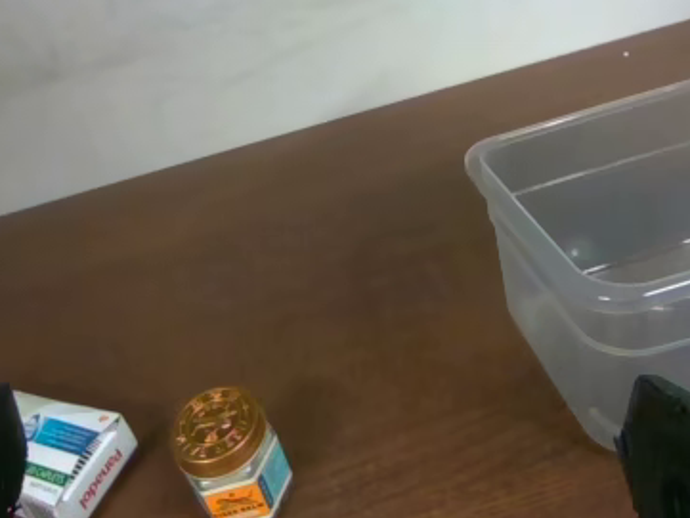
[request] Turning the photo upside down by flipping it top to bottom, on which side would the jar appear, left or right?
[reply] left
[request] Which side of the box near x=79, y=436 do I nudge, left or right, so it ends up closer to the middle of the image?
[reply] left
